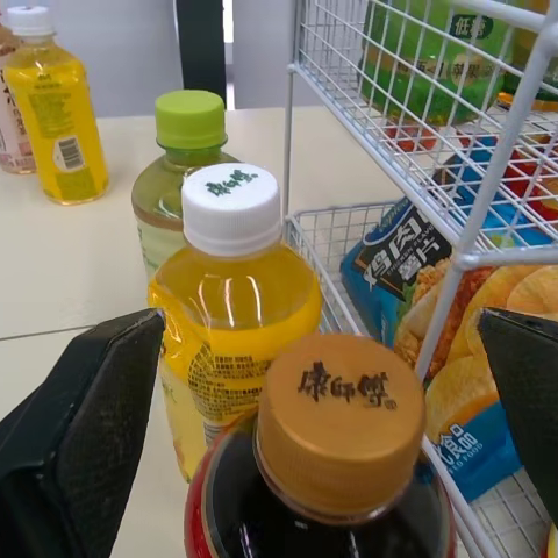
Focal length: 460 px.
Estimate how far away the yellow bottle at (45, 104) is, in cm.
36.0
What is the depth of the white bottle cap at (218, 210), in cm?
12.3
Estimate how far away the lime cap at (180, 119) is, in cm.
18.7
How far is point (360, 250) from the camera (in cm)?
30.7
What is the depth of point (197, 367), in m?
0.143
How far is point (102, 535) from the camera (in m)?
0.068
